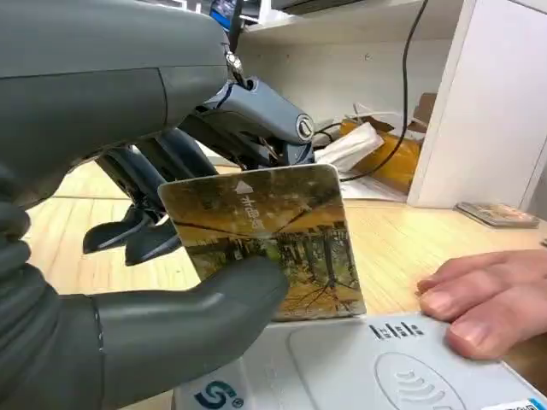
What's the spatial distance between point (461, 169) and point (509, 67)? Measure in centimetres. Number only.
12.2
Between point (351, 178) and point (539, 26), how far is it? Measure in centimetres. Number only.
27.0
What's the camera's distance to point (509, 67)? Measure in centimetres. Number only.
41.1
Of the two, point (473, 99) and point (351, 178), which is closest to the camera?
point (473, 99)
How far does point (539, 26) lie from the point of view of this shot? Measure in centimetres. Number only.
40.4
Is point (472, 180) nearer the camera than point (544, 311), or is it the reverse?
point (544, 311)
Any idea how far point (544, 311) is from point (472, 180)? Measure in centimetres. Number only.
32.2
